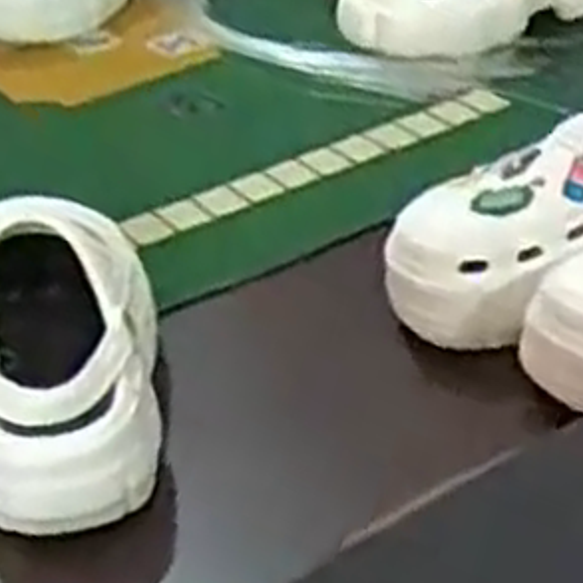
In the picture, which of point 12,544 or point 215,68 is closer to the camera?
point 12,544

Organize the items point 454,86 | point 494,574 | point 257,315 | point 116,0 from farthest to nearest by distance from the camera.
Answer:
point 116,0 > point 454,86 > point 257,315 > point 494,574

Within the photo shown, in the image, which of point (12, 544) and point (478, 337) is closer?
point (12, 544)

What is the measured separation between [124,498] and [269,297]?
0.278m

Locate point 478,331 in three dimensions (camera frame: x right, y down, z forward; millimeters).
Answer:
(110, 23, 842)

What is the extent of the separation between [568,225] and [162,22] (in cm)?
56.4

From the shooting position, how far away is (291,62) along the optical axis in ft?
4.129

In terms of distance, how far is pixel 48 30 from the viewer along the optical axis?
1261 millimetres

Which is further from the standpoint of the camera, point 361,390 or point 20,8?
point 20,8

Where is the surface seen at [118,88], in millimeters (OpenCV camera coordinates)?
(-149, -175, 1240)

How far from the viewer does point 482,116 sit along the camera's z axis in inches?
44.76

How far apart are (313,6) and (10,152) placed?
409mm

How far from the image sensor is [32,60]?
4.097 feet

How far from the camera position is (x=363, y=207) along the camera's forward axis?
3.459ft

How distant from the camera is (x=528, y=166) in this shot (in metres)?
0.846

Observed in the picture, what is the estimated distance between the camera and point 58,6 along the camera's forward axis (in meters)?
1.247

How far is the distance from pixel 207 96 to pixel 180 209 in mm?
222

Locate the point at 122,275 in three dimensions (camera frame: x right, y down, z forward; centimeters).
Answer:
(-9.6, -0.9, 81.8)

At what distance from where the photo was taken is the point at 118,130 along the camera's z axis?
1198mm

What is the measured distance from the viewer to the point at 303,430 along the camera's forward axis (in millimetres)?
1038

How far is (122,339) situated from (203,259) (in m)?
0.256

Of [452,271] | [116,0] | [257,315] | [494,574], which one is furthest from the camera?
[116,0]

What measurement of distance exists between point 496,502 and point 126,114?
61.1 cm
